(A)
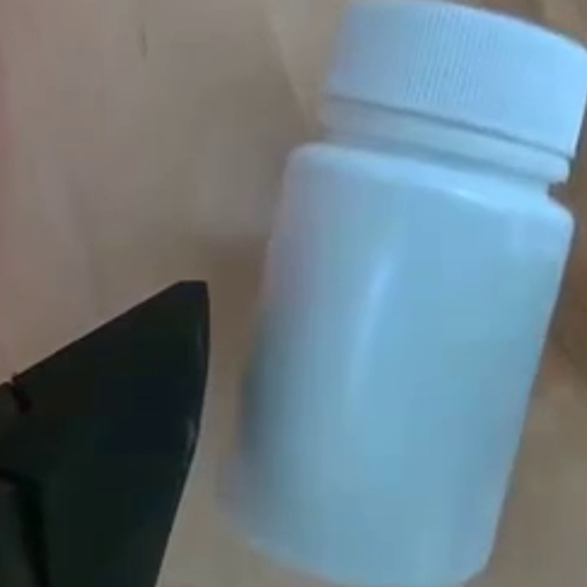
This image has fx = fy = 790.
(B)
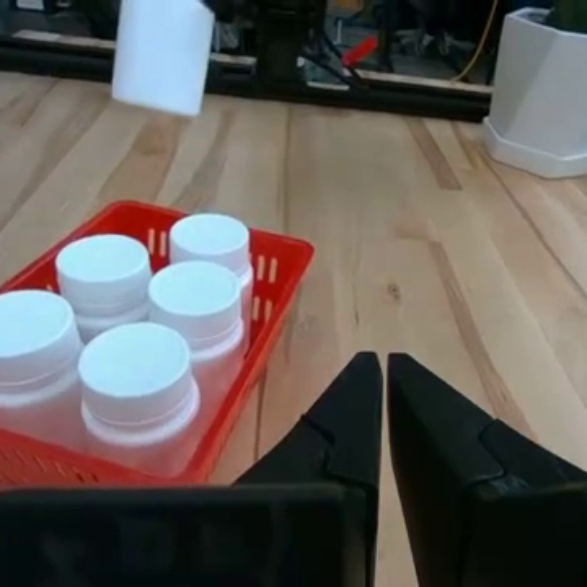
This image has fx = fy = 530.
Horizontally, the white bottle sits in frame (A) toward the right.
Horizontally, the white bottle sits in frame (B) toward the left.
